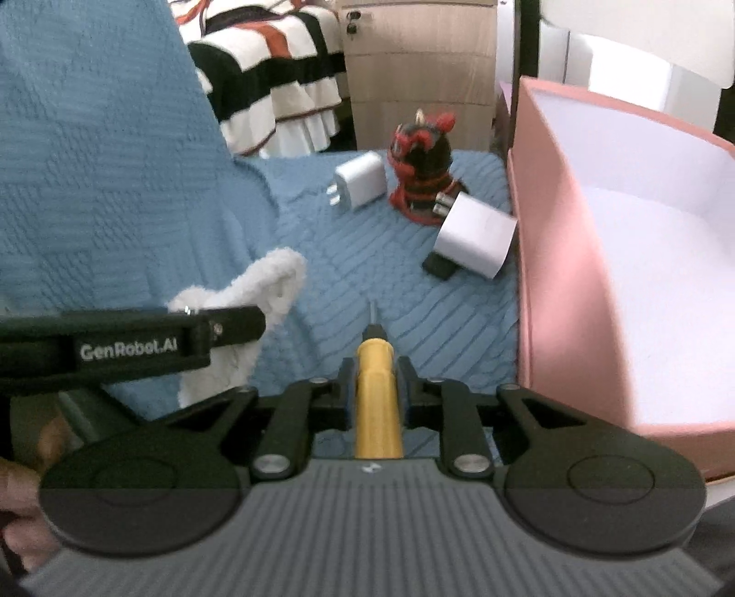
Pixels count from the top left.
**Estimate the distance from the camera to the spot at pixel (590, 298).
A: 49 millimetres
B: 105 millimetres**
B: 105 millimetres

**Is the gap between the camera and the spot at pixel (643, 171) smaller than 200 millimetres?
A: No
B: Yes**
A: No

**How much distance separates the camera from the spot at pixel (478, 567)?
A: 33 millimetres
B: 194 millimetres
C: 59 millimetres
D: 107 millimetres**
A: 33 millimetres

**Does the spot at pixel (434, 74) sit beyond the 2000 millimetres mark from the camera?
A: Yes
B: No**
B: No

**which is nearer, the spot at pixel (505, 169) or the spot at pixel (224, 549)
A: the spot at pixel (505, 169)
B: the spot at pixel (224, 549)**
B: the spot at pixel (224, 549)

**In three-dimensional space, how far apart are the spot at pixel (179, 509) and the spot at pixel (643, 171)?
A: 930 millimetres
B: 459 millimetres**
B: 459 millimetres

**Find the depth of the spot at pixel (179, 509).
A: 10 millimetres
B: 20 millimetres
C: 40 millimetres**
C: 40 millimetres

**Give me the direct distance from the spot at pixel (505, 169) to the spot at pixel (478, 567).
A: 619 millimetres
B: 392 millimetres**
B: 392 millimetres

